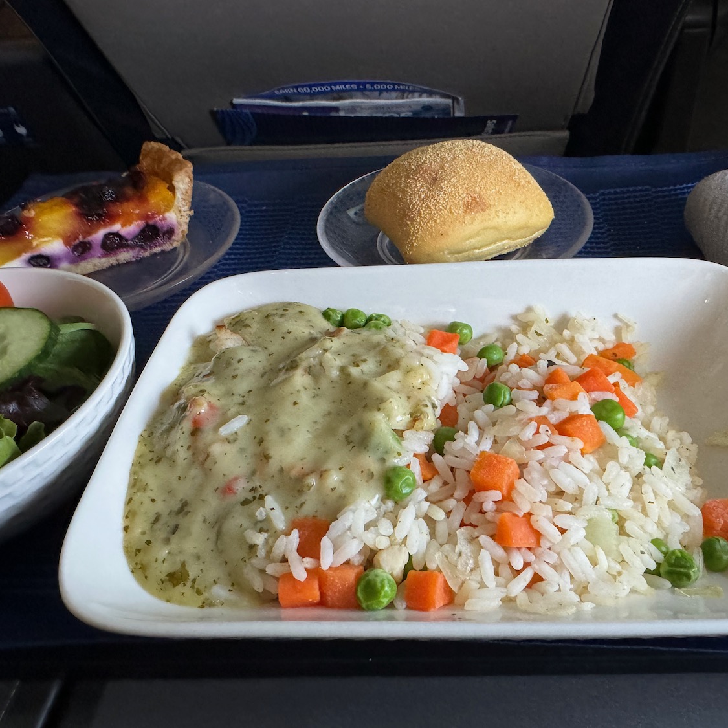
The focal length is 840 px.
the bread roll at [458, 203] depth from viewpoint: 33.3 centimeters.
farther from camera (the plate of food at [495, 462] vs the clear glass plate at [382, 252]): The clear glass plate.
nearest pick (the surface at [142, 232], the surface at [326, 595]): The surface at [326, 595].
